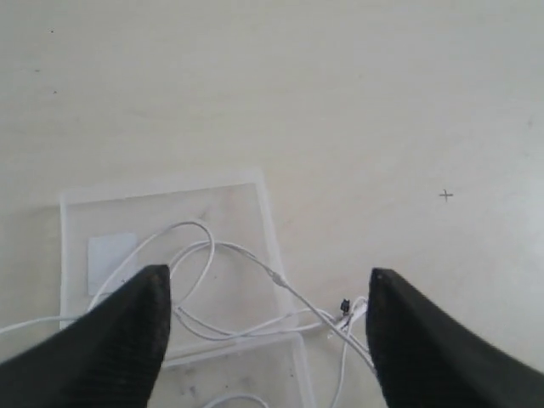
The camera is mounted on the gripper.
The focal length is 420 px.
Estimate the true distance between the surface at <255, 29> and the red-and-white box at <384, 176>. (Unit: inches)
Red-and-white box not found
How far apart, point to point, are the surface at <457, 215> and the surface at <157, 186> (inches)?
7.5
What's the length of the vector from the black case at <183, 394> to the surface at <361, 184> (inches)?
No black case visible
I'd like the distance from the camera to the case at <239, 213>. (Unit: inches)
9.9
